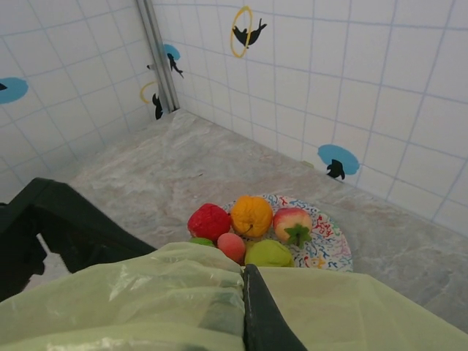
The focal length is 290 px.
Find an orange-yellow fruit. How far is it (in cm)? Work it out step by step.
Position in the image: (252, 212)
Edges: (230, 214), (271, 219)
Size in pixels = sqrt((271 - 230)^2 + (219 - 214)^2) = 41 px
Real size: about 6.5 cm
Depth = focal length * real size / size in pixels = 290 * 6.5 / 41 = 46.0 cm
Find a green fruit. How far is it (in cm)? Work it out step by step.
Position in the image: (265, 252)
Edges: (246, 253), (290, 253)
Size in pixels = 290 - 246 = 44 px
Real size: about 5.9 cm
Depth = focal length * real size / size in pixels = 290 * 5.9 / 44 = 38.9 cm
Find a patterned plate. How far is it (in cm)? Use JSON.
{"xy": [327, 252], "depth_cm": 43.3}
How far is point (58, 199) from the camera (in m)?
0.147
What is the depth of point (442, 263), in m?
0.404
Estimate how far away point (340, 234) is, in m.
0.446
